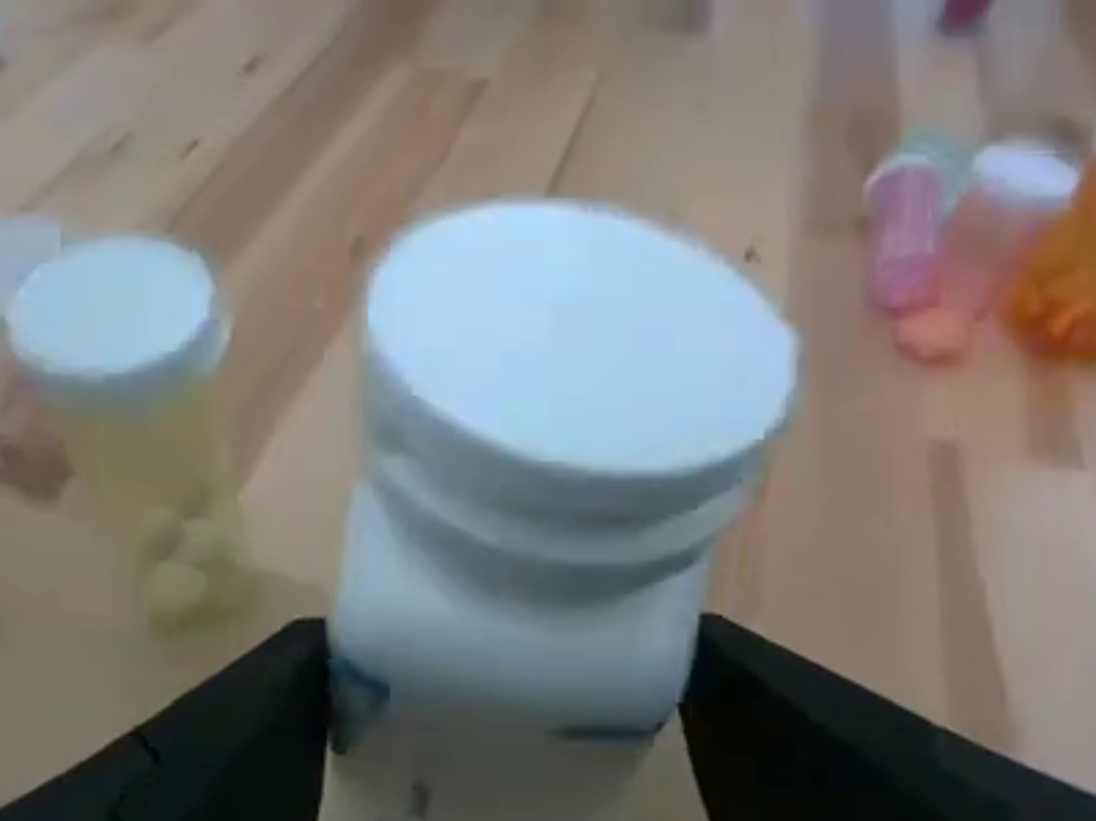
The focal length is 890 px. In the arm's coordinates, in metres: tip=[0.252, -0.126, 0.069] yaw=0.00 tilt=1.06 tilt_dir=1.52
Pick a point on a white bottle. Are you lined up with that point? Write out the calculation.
White bottle: pixel (537, 553)
Where the gripper would land if lowered vertically: (503, 657)
Gap right in the image ≈ -0.004 m
Gap up in the image ≈ -0.012 m (measured parallel to the ground, though from here the point appears above the landing spot)
Image right, in the arm's axes = (cos(yaw), sin(yaw)) = (cos(0.00), sin(0.00)) = (1.000, 0.000)
Image up, in the arm's axes = (-sin(yaw), cos(yaw)) = (0.000, 1.000)
Move = gap right · image right + gap up · image up = -0.004 · (1.000, 0.000) + (-0.012) · (0.000, 1.000) = (-0.004, -0.012) m
New position = tip + move = (0.252, -0.126) + (-0.004, -0.012) = (0.248, -0.138) m
Length of the move = √((-0.004)² + (-0.012)²) = 0.013 m
Lined up (within 0.02 m)? 0.013 < 0.02, so yes
